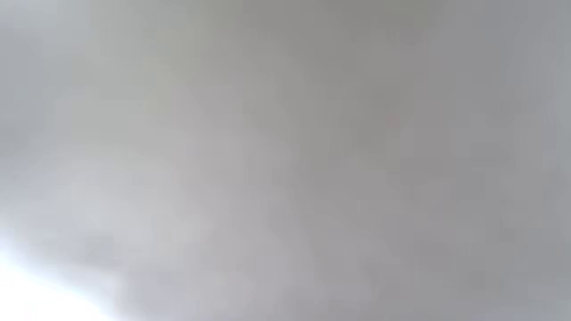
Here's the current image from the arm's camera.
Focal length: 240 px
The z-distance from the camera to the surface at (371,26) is 0.094 metres.
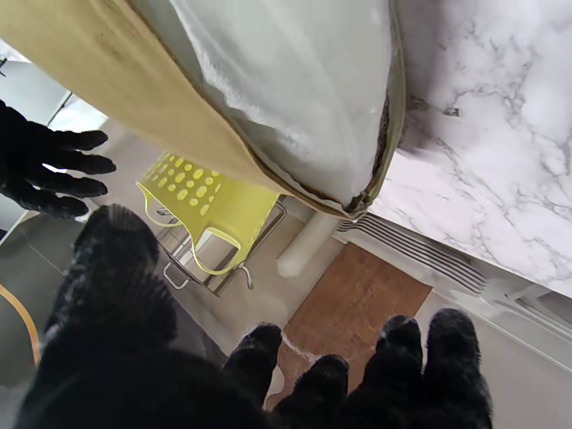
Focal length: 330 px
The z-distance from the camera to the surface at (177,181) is 0.459 metres.
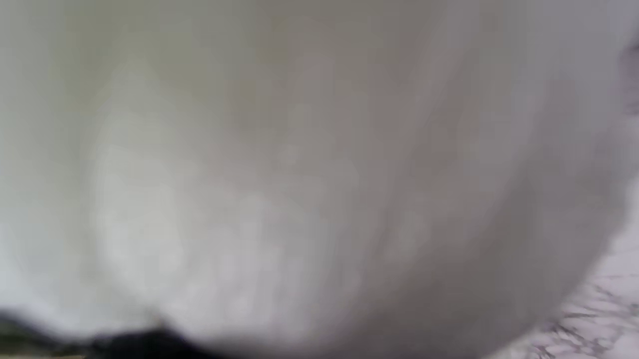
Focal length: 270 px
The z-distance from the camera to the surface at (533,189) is 0.108 metres.
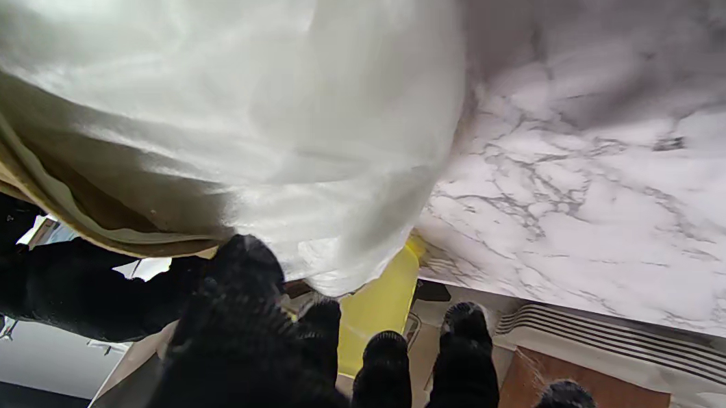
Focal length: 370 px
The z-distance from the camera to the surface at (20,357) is 4.137 metres.
